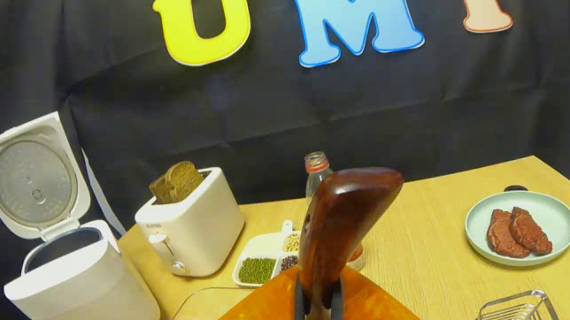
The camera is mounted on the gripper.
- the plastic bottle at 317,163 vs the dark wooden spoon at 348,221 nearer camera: The dark wooden spoon
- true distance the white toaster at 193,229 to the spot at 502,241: 51.2 centimetres
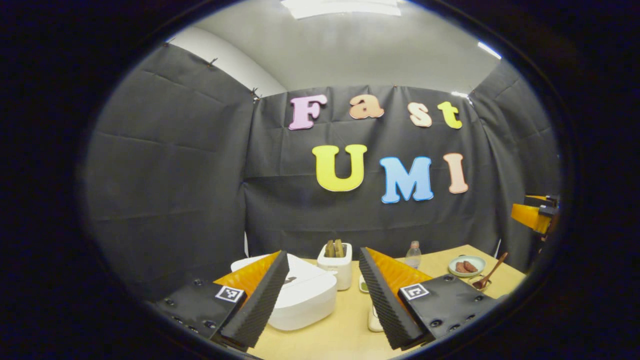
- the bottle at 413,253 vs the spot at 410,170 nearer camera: The bottle at 413,253
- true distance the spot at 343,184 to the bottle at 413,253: 61.6 centimetres
